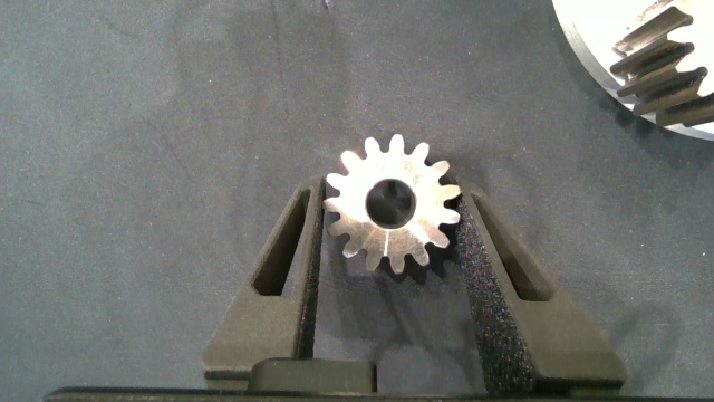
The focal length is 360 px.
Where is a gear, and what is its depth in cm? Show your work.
Pixel: (393, 174)
Opposite edges: (386, 256), (401, 135)
Span in the image = √((401 - 386)² + (256 - 135)²) = 122 px
Real span ≈ 3.6 cm
Depth = focal length × real span / span in the image = 360 × 3.6 / 122 = 10.6 cm
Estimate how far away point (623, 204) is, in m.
0.131
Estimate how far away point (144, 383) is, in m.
0.142
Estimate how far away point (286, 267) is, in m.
0.095
